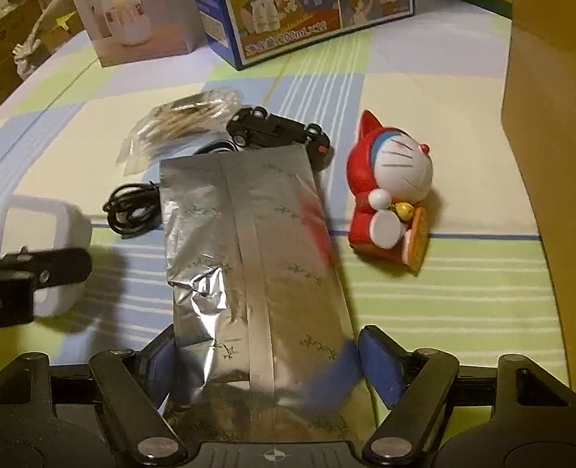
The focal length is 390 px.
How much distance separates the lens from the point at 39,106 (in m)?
0.410

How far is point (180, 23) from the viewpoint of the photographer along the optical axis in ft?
1.237

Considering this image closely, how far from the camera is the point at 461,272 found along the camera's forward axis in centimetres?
18.6

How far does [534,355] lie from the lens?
0.494 ft

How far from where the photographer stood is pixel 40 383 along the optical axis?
67 millimetres

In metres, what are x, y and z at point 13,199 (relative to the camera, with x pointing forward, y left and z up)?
(0.188, 0.157, 0.020)

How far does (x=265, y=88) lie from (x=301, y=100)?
41 mm

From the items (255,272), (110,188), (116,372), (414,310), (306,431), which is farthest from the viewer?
(110,188)

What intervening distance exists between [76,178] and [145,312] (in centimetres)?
16.0

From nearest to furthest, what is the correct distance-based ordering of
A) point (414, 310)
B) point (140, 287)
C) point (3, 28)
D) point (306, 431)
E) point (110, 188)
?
point (306, 431) → point (414, 310) → point (140, 287) → point (110, 188) → point (3, 28)

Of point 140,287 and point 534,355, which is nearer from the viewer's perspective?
point 534,355

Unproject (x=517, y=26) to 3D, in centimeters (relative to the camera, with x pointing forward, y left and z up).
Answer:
(18.8, -14.0, 12.5)

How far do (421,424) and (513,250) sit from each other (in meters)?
0.159

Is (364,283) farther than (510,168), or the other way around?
(510,168)

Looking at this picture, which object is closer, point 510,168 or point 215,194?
point 215,194

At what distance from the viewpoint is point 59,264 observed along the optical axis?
164 mm

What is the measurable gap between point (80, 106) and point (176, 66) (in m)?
0.115

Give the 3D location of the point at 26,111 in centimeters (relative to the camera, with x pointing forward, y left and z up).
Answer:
(41.2, 33.3, 15.8)

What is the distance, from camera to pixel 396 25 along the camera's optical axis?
381 millimetres

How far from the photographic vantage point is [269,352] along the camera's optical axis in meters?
0.120

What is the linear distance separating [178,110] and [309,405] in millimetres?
233

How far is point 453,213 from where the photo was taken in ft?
0.690

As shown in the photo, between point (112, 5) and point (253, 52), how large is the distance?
18.6 centimetres
